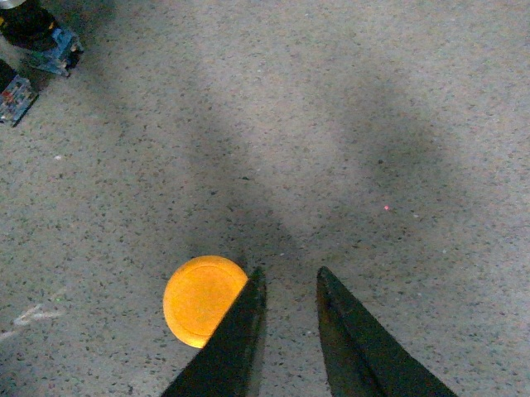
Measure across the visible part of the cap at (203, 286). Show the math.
Actual span ≈ 4.0 cm
Edges: (173, 332), (224, 257)
Span in pixels = √((224 - 173)² + (332 - 257)²) = 91 px
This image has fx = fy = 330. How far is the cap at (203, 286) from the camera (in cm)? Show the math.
Distance from the camera = focal length × actual span / span in pixels = 330 × 4.0 / 91 = 14.5 cm
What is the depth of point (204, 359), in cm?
6.4
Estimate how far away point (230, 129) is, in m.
0.253
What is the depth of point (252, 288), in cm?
8.6
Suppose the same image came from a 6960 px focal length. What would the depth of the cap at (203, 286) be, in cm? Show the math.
Distance from the camera = focal length × actual span / span in pixels = 6960 × 4.0 / 91 = 305.9 cm
